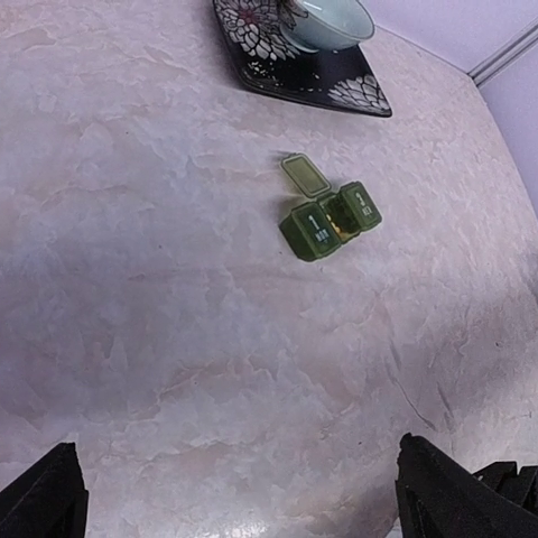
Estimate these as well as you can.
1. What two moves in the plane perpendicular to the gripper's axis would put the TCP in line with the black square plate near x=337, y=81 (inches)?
right: 4.4 and up: 4.0
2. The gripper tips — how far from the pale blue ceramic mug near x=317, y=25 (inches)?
14.5
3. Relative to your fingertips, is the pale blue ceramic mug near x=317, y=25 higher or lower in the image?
higher
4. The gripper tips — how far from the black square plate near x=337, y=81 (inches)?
16.0
